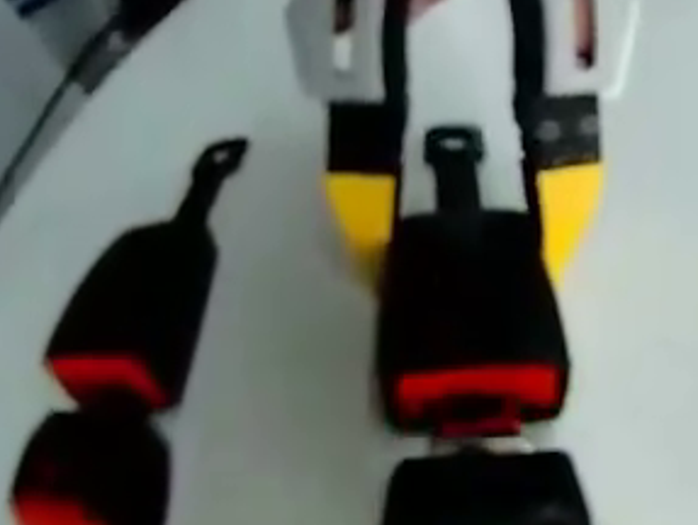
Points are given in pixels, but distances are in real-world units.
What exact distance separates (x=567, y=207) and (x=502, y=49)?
0.211 m

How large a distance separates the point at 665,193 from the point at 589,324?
3.52 inches

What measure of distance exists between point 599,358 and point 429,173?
0.371 feet

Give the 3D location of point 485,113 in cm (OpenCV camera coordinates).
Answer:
(6.9, -8.0, 25.8)

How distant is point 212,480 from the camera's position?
0.147 metres

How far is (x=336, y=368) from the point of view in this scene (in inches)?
6.56

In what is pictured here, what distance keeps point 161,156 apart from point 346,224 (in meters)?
0.173

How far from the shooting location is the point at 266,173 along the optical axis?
0.250 meters

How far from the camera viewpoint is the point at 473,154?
8.72 inches

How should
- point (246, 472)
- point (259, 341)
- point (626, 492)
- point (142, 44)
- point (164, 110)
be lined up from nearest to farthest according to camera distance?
point (626, 492)
point (246, 472)
point (259, 341)
point (164, 110)
point (142, 44)

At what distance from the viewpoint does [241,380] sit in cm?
17.0

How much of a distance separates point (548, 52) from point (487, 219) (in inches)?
2.34

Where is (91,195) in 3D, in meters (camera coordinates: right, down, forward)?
(-0.153, -0.042, 0.275)

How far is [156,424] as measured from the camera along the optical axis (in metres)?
0.164

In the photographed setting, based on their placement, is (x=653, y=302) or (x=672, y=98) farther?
(x=672, y=98)

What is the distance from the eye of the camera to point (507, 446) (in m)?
0.121

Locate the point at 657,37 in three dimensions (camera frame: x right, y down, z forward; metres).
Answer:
(0.225, -0.184, 0.320)

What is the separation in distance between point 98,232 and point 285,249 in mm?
114

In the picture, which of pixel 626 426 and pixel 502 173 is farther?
pixel 502 173

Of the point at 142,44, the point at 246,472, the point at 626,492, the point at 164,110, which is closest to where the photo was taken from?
the point at 626,492

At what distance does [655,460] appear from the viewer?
12.3 cm

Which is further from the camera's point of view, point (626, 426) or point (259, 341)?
point (259, 341)

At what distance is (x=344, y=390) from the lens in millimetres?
161
